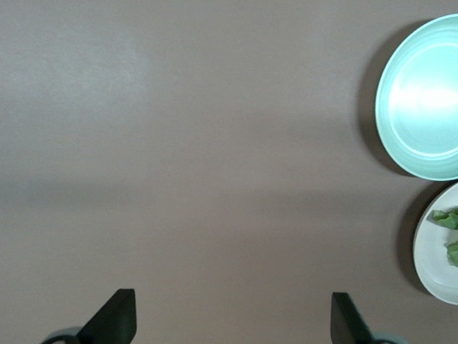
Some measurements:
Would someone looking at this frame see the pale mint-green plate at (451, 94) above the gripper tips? Yes.
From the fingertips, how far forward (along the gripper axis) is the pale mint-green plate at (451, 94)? 27.2 centimetres.
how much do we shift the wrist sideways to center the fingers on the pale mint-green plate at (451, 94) Maybe 26.2 centimetres right.
